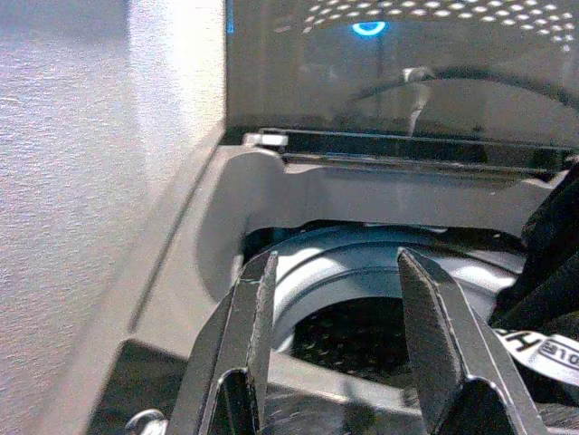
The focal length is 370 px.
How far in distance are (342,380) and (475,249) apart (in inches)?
16.40

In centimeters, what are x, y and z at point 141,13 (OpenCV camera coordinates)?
(-19.0, -25.5, 46.1)

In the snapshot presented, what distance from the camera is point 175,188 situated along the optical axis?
0.309 metres

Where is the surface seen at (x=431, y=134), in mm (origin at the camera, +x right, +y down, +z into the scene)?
(161, -95, 428)

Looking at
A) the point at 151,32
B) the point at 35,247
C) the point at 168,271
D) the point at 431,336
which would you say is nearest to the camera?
the point at 431,336

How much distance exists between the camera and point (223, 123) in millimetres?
443

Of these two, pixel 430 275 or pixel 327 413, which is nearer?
pixel 430 275

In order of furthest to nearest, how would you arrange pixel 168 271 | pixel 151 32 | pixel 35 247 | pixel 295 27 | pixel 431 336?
pixel 151 32 > pixel 295 27 > pixel 35 247 > pixel 168 271 > pixel 431 336

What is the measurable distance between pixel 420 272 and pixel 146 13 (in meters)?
0.516

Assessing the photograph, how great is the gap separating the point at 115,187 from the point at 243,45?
0.211 meters

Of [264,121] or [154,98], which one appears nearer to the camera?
[264,121]

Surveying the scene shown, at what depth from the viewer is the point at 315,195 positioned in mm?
428

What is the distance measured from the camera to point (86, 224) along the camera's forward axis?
0.360 meters

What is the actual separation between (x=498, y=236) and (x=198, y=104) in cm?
48.0

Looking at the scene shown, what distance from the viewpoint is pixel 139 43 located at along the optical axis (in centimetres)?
46.3

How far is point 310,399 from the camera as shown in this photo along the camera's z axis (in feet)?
0.423

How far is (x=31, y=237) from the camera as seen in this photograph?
289 millimetres

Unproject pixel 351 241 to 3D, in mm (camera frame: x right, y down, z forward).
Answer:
(77, 33, 483)

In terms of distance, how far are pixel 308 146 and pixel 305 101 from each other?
48 mm

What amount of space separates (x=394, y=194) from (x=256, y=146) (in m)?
0.170

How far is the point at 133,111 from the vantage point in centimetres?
45.5

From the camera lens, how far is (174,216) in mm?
257

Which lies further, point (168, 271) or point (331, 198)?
point (331, 198)
